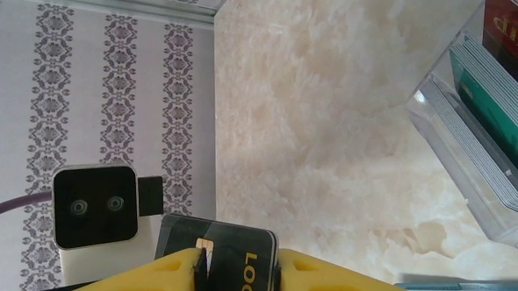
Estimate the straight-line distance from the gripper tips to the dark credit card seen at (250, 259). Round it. 1 centimeter
